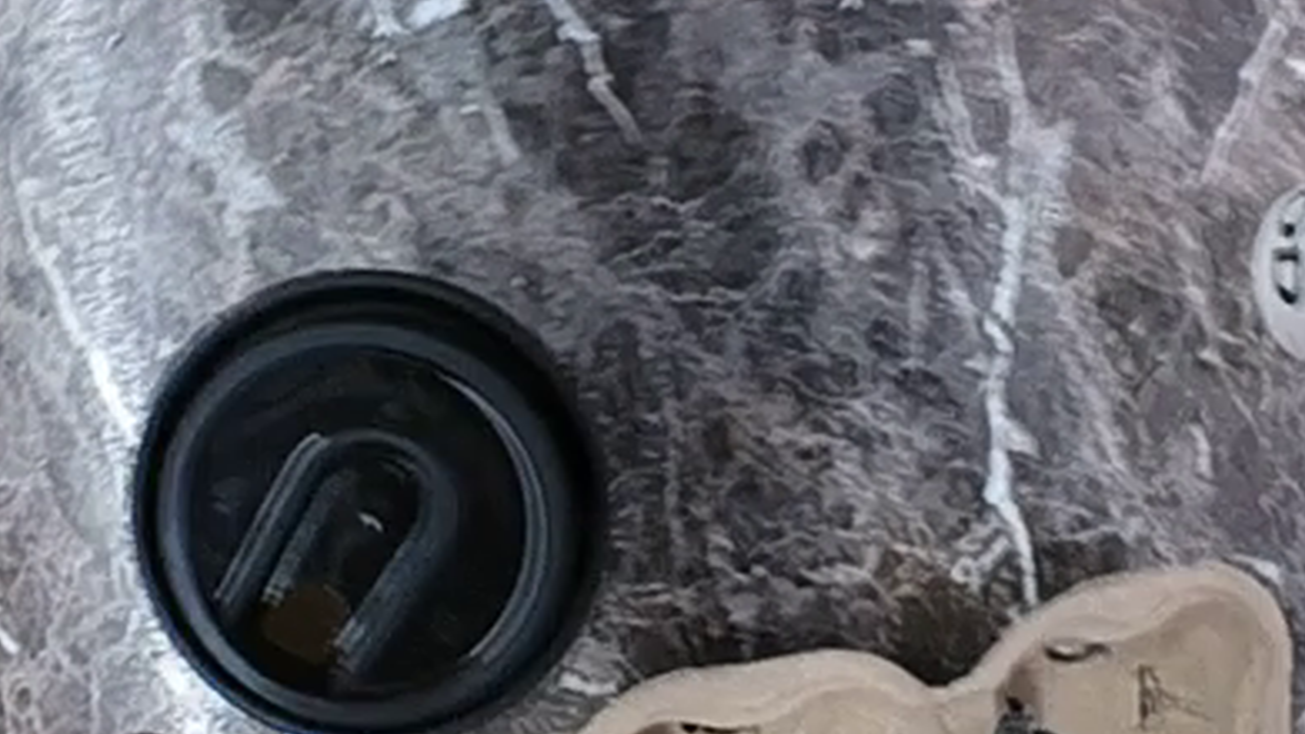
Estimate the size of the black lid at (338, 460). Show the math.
Real span ≈ 8.4 cm
Edges: (258, 299), (470, 723)
Apparent span = √((470 − 258)² + (723 − 299)²) = 474 px
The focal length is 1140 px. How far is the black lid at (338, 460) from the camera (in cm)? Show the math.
Depth = focal length × real span / apparent span = 1140 × 8.4 / 474 = 20.2 cm
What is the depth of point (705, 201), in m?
0.32
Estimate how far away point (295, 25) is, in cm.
32.2
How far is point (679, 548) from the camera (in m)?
0.31
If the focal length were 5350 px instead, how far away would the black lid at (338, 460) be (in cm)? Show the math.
Depth = focal length × real span / apparent span = 5350 × 8.4 / 474 = 94.8 cm
